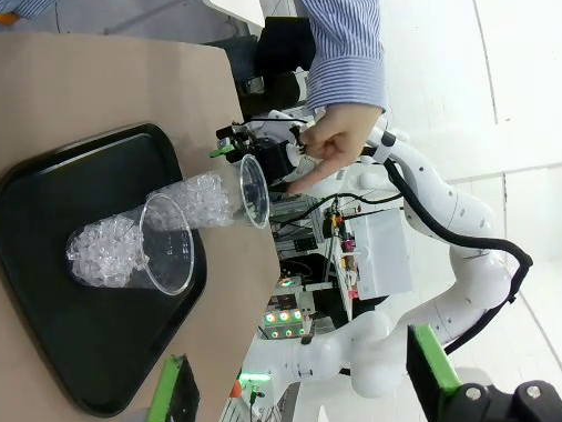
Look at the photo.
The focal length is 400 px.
the spot at [367, 265] range from camera = 279.5 centimeters
the spot at [515, 350] distance from lens = 295.5 centimeters
the spot at [558, 217] observed depth = 390.8 centimeters
farther one between the spot at [112, 269] and the spot at [271, 287] = the spot at [271, 287]
camera-to-spot at [8, 321] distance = 27.3 centimeters
depth at the spot at [104, 403] = 36.2 centimeters
